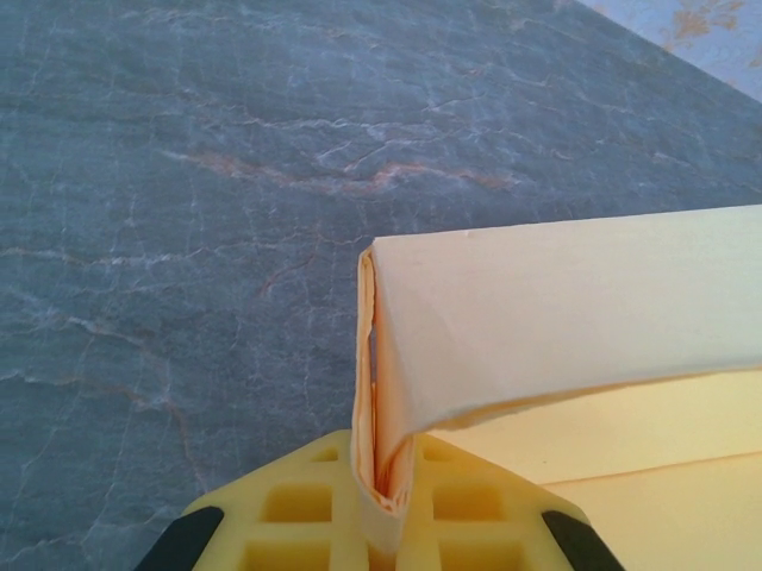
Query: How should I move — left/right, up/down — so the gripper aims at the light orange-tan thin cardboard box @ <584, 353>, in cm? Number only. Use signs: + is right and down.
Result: (2.8, -3.6)
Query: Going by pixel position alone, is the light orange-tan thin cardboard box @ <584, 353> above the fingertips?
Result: yes
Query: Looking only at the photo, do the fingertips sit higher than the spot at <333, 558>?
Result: yes
